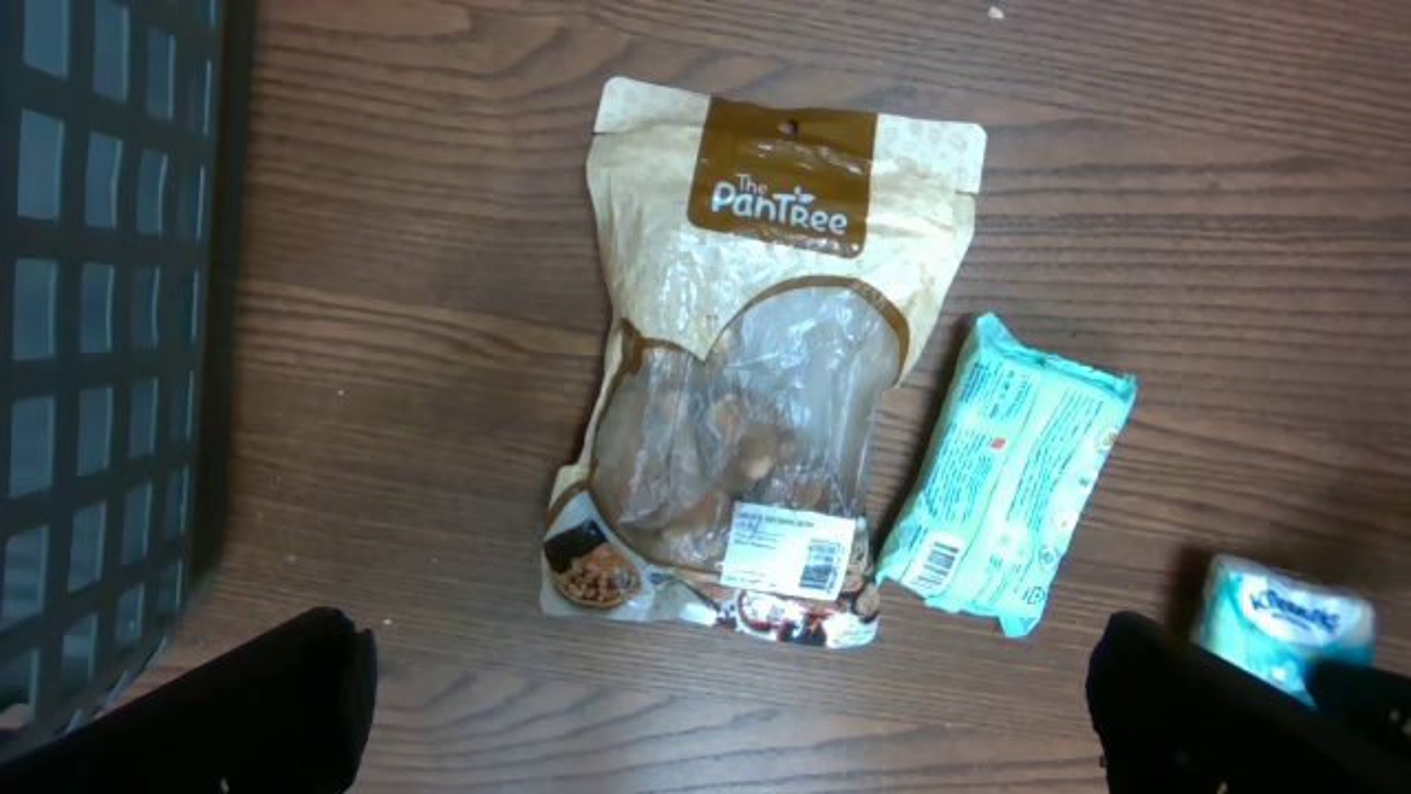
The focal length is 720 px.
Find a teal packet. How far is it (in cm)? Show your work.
Position in the image: (1037, 409)
Edge pixels: (947, 610), (1057, 355)
Size in the image = sqrt((1057 - 947)^2 + (610 - 355)^2) = 278 px
Actual size ≈ 11.8 cm
Distance = focal length * actual size / size in the image = 720 * 11.8 / 278 = 30.6 cm
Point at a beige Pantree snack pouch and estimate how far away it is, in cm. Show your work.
Position in the image: (785, 217)
Edge pixels: (725, 624), (791, 110)
Size in the image = sqrt((791 - 725)^2 + (624 - 110)^2) = 518 px
Actual size ≈ 21.6 cm
Distance = focal length * actual size / size in the image = 720 * 21.6 / 518 = 30.0 cm
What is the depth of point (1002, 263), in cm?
31.4
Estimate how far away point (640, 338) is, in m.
0.280
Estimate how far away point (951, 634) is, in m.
0.334
